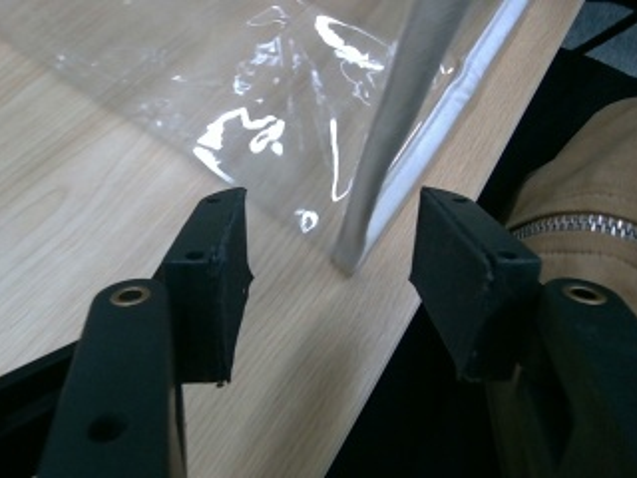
Please determine how far apart the surface at 28,335 and the surface at 343,170 are. Round it.
12cm
The surface at 488,323 vs the surface at 68,24: is the first one farther from the camera?
no
Which of these is closer to the viewer: the surface at 323,397 or the surface at 343,170?
the surface at 323,397
What is the depth value of the surface at 428,441? Round it.
13cm
Please verify whether the lens is less than 7cm from the surface at 349,168.
no
depth of the surface at 28,335
Round it.
13cm
